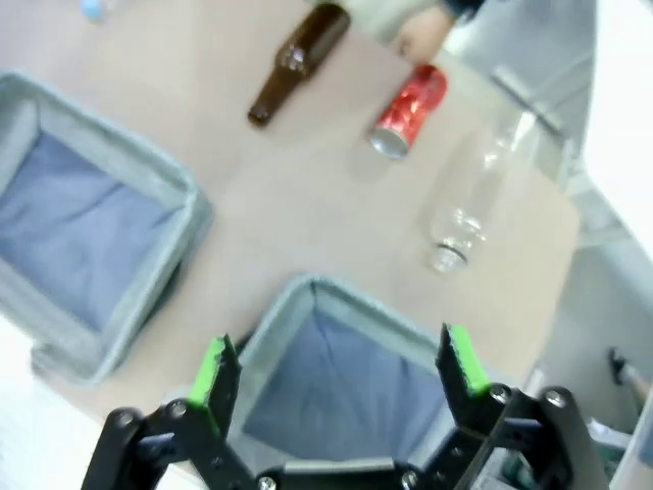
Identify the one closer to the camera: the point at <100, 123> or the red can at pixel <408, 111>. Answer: the point at <100, 123>
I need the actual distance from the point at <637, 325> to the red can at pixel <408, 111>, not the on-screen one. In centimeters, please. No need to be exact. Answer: 227 centimeters
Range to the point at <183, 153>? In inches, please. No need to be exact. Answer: 15 inches
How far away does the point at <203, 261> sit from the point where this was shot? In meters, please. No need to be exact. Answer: 0.38 meters
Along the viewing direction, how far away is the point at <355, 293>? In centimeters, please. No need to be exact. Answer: 30 centimeters
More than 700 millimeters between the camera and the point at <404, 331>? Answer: nope
